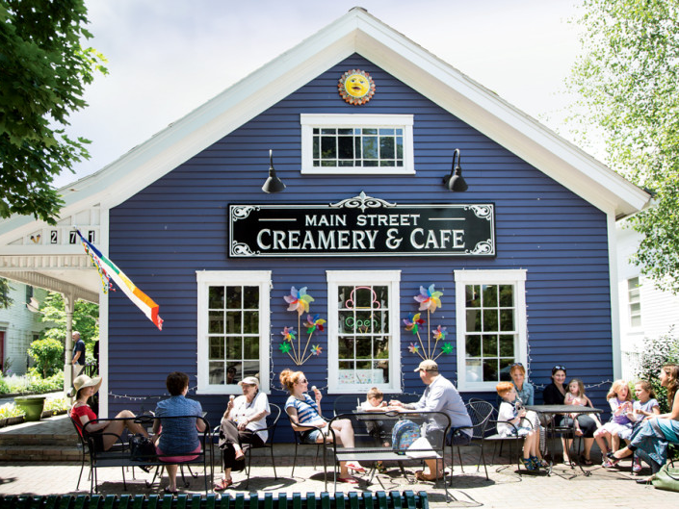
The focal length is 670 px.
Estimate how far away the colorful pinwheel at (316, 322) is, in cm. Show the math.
Endpoints: (304, 323), (325, 323)
True span ≈ 31.5 cm
Span in pixels = 325 - 304 = 21 px
Distance from the camera = focal length · true span / span in pixels = 670 · 31.5 / 21 = 1005.0 cm
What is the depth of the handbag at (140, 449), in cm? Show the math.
Endpoints: (129, 448), (155, 448)
True span ≈ 26.5 cm
Span in pixels = 155 - 129 = 26 px
Distance from the camera = focal length · true span / span in pixels = 670 · 26.5 / 26 = 682.9 cm
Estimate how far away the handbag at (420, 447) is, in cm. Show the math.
Endpoints: (405, 453), (437, 453)
True span ≈ 34.0 cm
Span in pixels = 437 - 405 = 32 px
Distance from the camera = focal length · true span / span in pixels = 670 · 34.0 / 32 = 711.9 cm
